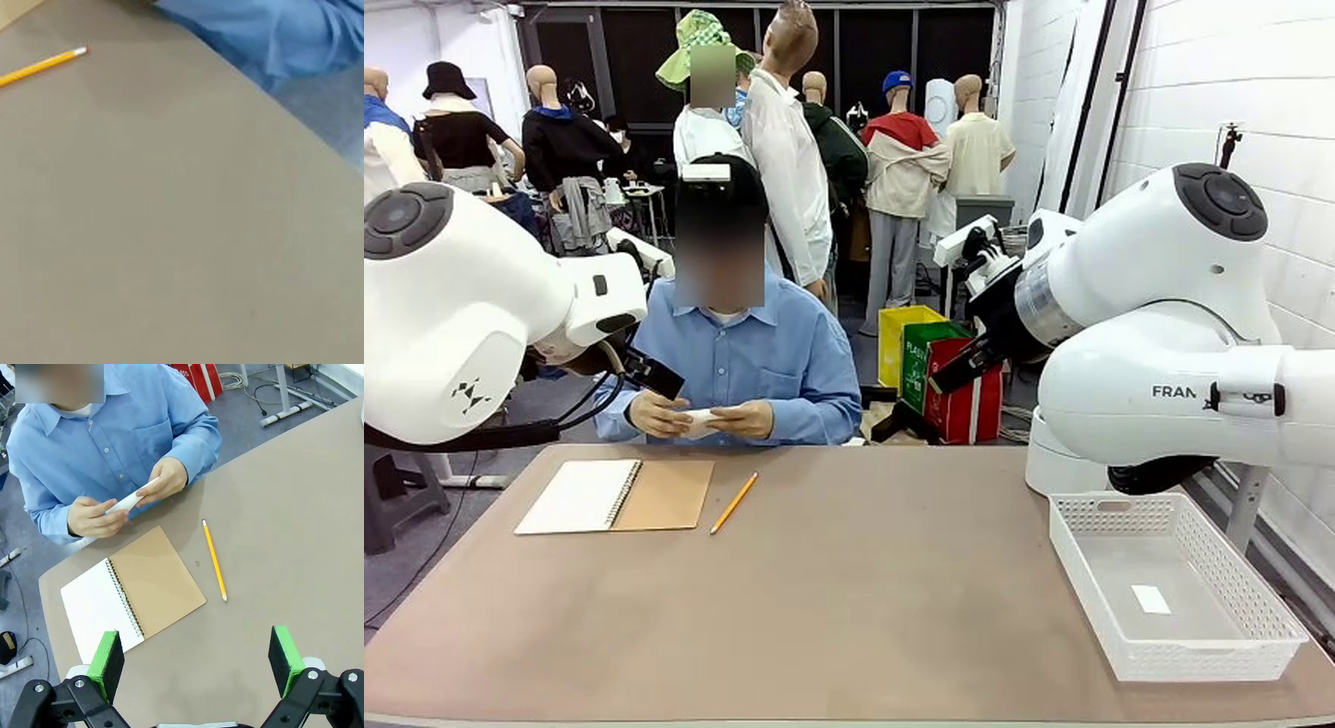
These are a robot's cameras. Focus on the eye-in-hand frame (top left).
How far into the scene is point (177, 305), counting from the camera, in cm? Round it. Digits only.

52

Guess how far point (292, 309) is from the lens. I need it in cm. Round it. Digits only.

54

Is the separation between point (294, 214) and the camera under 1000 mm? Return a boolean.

true

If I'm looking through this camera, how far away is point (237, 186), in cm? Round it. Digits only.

59

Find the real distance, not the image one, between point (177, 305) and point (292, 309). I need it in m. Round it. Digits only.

0.10

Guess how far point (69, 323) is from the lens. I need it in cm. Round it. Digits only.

49

